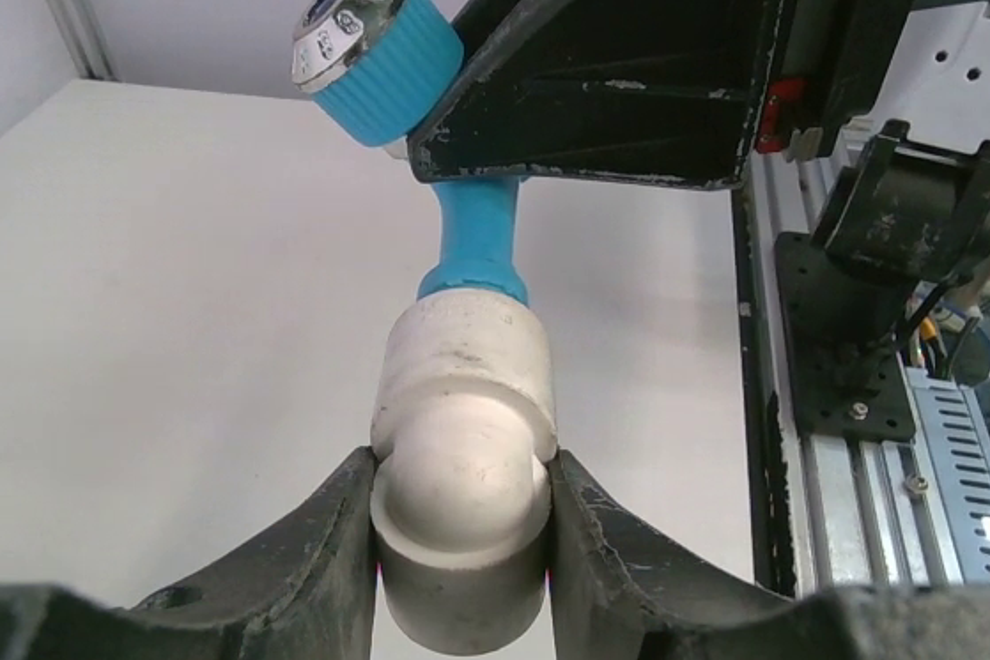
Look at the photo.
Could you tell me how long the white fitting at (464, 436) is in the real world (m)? About 0.070 metres.
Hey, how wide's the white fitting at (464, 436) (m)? About 0.030 metres.
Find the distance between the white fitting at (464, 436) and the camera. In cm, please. About 11.9 centimetres.
